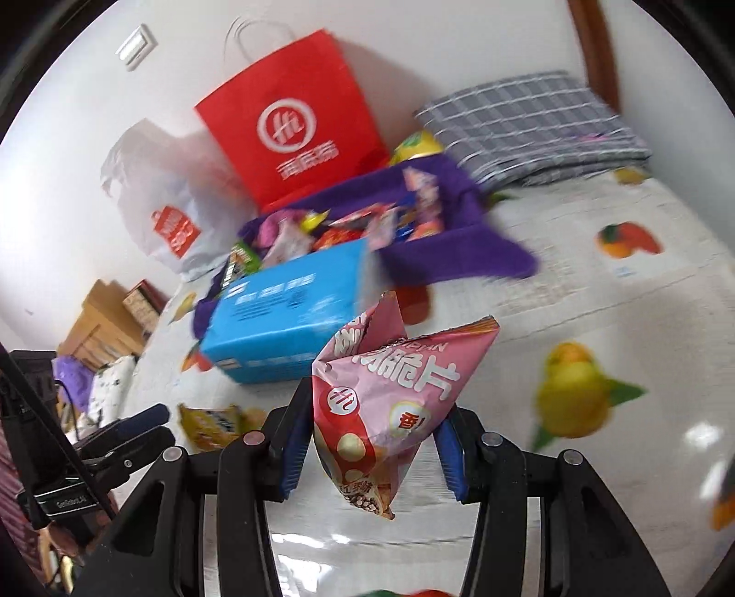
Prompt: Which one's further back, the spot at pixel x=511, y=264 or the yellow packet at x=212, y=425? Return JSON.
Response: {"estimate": "spot at pixel x=511, y=264"}

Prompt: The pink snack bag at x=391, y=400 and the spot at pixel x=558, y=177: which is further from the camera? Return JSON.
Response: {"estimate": "spot at pixel x=558, y=177"}

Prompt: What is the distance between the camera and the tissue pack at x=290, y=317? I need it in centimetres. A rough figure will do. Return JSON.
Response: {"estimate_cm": 19}

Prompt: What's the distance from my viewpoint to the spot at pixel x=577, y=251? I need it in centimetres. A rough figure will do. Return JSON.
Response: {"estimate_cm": 20}

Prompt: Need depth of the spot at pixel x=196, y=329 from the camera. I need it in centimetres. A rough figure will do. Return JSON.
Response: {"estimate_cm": 32}

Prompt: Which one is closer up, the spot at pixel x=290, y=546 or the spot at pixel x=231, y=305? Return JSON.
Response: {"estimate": "spot at pixel x=290, y=546"}

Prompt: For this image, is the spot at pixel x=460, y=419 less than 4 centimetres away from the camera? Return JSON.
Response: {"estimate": false}

